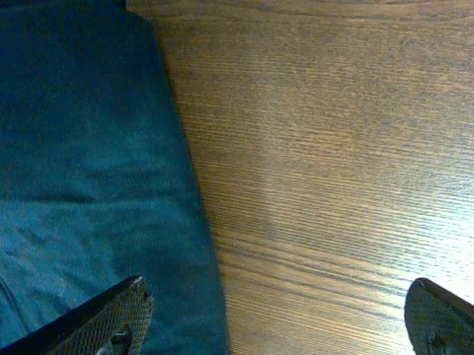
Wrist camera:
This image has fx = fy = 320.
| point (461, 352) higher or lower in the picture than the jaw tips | lower |
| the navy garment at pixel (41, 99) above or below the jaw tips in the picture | above |
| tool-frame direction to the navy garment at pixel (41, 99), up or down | up |
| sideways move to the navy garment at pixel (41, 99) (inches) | left 5.5 |
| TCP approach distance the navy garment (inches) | 4.6 |
